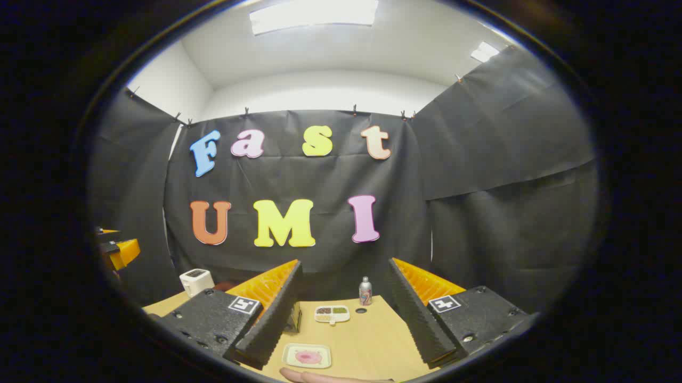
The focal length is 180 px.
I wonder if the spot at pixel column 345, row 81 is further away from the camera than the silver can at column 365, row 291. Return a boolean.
True

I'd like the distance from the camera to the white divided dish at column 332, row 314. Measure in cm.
63.3 centimeters

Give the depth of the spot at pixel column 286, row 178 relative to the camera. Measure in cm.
97.0 centimeters

